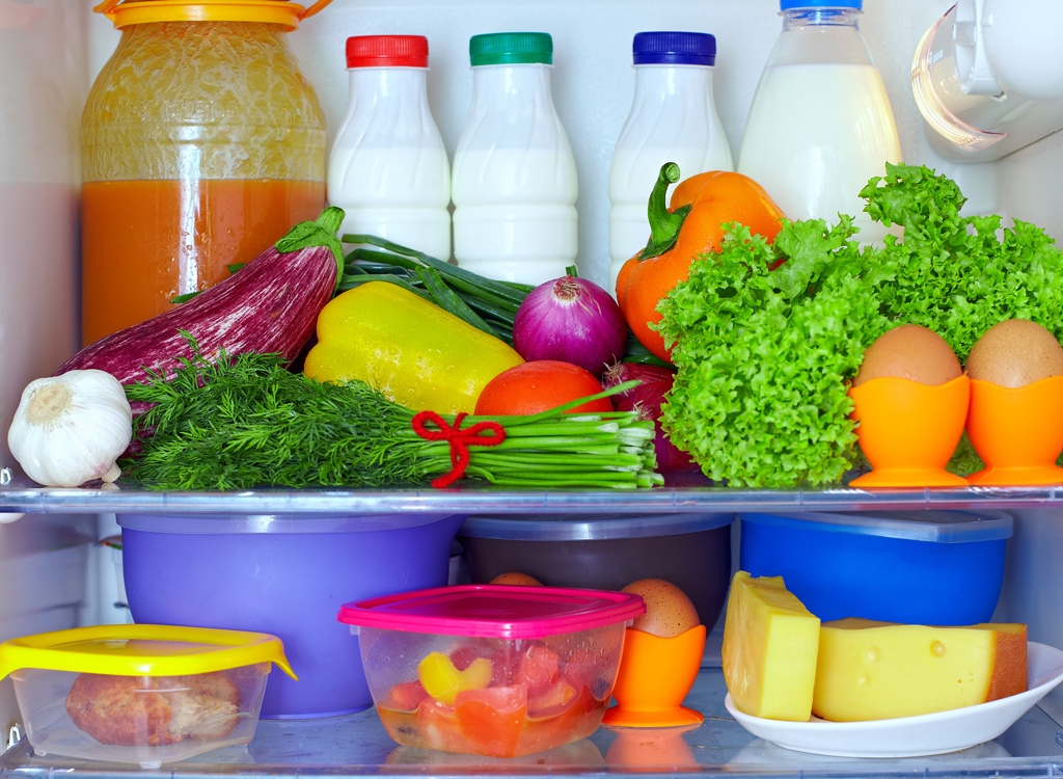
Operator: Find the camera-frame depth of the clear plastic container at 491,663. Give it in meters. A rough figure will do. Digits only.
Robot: 0.80
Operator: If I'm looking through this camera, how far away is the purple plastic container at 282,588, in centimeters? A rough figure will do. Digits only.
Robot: 85
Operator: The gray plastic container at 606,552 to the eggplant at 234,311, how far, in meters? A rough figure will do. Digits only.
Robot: 0.24
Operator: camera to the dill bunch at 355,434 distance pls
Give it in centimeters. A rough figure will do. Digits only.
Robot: 82
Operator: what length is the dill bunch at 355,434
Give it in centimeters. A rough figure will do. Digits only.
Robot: 25
